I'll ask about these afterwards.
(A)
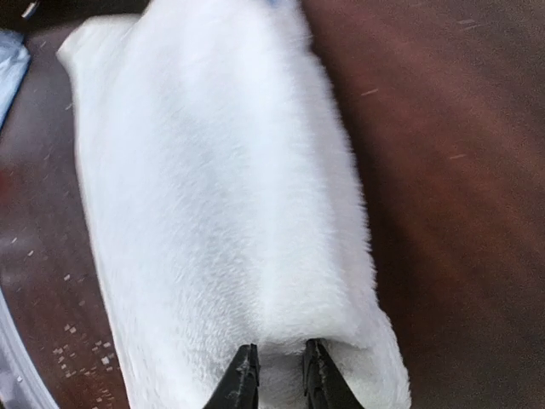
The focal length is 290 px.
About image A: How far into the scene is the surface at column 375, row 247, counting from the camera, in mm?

~90mm

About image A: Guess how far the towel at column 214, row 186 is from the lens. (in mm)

~101mm

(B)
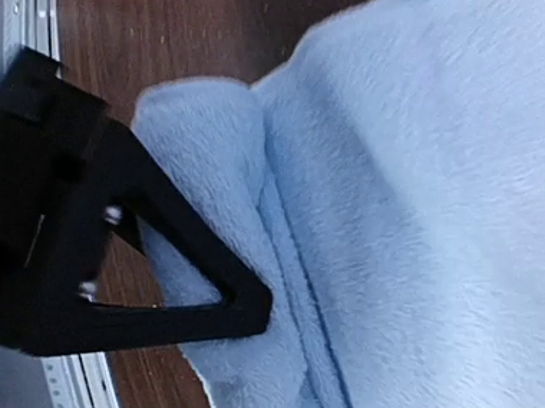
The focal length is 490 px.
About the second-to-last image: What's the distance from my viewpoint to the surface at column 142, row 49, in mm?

~118mm

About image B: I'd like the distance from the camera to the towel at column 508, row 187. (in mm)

~125mm

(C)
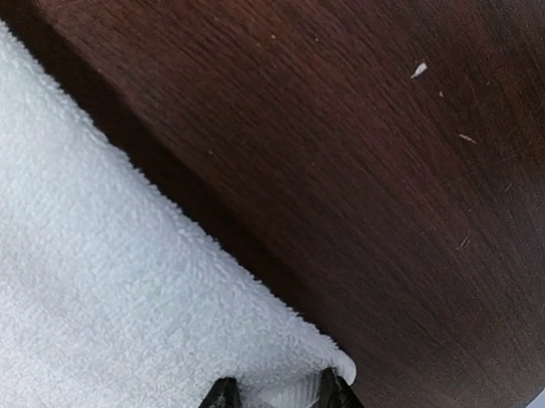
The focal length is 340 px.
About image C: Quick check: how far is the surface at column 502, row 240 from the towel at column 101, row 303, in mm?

~121mm

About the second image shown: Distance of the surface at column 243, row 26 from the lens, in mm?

~196mm

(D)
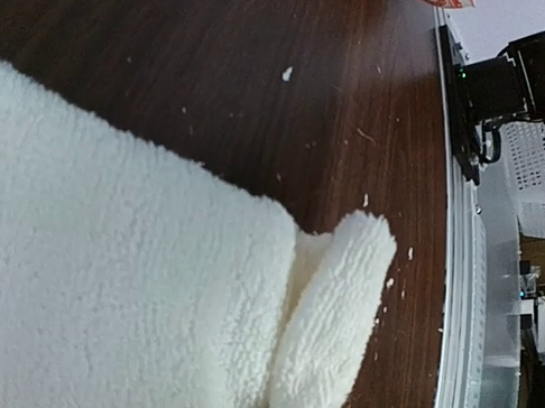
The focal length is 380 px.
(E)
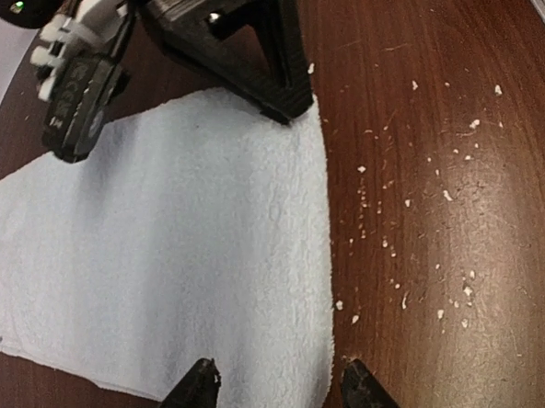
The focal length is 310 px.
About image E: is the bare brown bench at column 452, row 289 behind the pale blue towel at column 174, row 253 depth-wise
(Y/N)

N

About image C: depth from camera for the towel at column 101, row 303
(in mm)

~74mm

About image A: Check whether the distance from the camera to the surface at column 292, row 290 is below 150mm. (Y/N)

Y

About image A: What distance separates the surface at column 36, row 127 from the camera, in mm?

~179mm

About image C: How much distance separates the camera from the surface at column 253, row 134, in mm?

~69mm

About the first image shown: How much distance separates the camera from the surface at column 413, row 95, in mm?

~84mm

